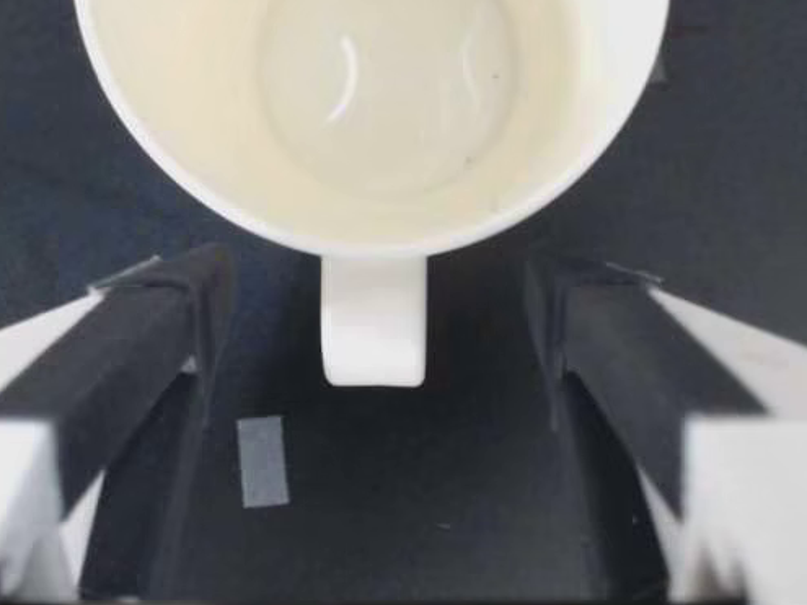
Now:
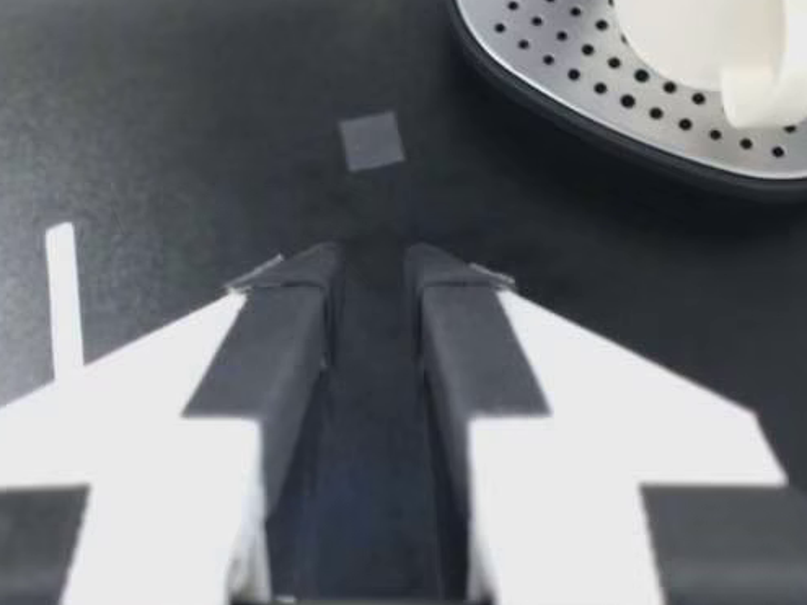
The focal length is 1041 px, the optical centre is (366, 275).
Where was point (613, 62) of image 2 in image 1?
out of view
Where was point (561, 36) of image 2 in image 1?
out of view
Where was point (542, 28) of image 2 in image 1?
out of view
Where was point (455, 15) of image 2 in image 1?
out of view
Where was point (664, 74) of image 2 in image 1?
out of view
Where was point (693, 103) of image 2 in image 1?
out of view
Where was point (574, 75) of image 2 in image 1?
out of view
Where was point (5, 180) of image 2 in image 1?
out of view
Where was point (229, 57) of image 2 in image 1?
out of view
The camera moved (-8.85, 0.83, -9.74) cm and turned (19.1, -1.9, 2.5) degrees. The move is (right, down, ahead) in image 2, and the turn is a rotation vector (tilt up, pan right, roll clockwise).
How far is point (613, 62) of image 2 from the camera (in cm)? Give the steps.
In image 1: out of view, so can't triangulate
Depth ~ 31.9 cm
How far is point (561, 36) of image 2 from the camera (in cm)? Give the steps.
In image 1: out of view, so can't triangulate
Depth ~ 32.4 cm
